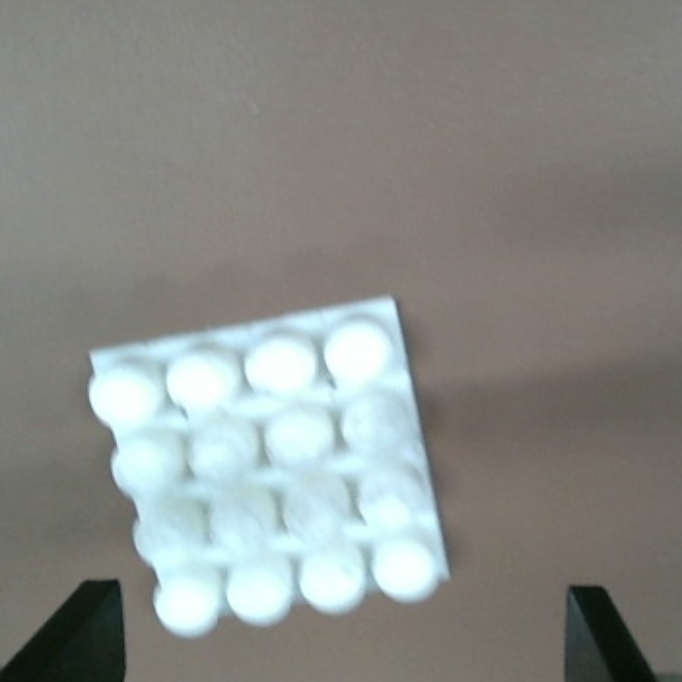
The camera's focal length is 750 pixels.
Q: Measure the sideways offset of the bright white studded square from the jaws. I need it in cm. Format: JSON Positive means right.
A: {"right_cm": -4.4}
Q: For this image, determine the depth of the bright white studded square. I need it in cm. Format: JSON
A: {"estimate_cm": 31.9}
